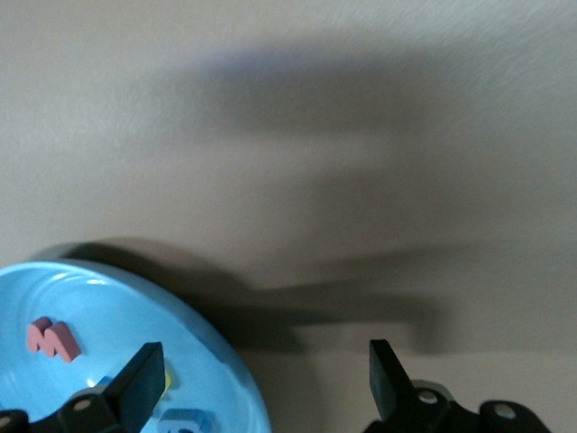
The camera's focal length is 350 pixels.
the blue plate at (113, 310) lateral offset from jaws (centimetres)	left by 9
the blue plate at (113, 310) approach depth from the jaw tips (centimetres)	3
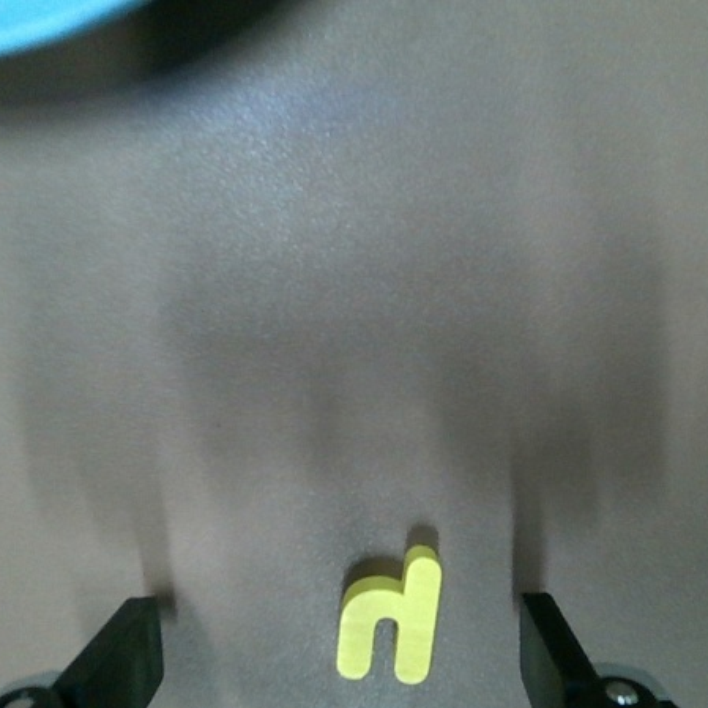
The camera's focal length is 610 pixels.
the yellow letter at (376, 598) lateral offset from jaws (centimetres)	right by 1
